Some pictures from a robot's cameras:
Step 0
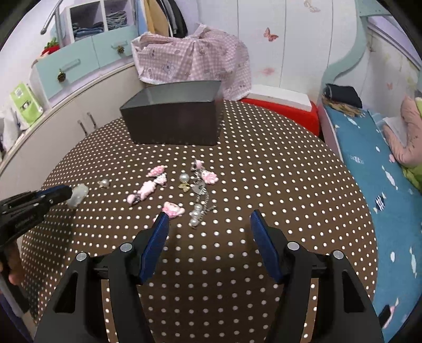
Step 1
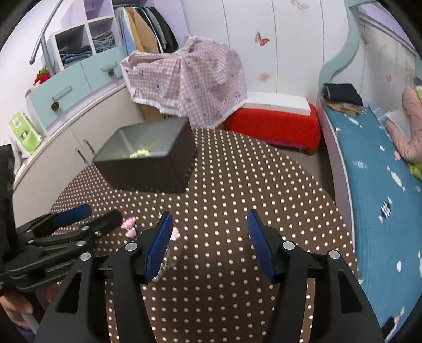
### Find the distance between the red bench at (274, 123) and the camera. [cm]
111.5 centimeters

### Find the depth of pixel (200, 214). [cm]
19.6 centimeters

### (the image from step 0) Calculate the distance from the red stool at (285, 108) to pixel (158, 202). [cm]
120.2 centimeters

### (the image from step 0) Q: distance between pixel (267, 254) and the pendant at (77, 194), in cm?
24.4 centimeters

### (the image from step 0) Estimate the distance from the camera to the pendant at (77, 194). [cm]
18.0 centimeters

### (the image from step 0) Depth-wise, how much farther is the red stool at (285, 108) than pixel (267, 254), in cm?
96.9 centimeters

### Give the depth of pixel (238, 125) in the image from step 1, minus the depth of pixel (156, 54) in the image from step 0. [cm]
52.9 centimeters

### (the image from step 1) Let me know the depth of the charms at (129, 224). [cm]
19.1 centimeters

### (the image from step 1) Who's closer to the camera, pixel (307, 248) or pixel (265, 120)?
pixel (307, 248)

